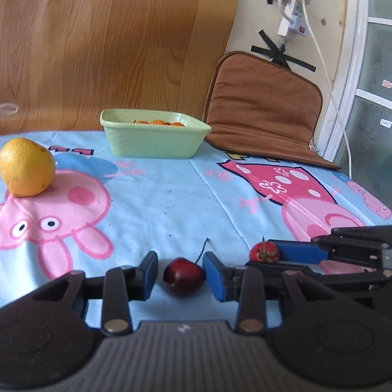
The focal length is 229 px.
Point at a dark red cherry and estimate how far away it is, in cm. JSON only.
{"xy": [183, 275], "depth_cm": 13.8}
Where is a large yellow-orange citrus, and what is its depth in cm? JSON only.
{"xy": [27, 168], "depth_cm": 17.6}
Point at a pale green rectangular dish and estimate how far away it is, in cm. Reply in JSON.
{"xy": [154, 133], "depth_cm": 30.9}
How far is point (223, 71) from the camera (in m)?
0.469
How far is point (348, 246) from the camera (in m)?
0.143
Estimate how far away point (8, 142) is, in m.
0.173
